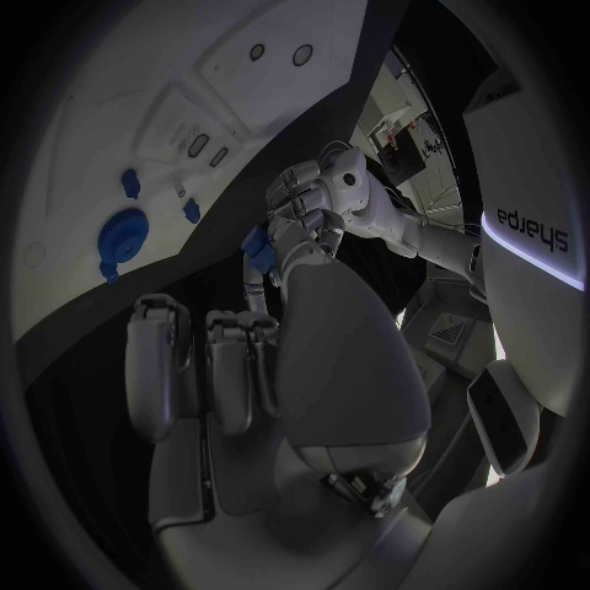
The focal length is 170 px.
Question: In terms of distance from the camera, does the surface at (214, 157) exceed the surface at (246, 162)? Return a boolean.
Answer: False

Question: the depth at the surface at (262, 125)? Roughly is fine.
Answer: Roughly 0.15 meters

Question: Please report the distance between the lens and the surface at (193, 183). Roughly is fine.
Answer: Roughly 0.17 meters

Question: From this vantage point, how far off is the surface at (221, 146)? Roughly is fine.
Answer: Roughly 0.14 meters

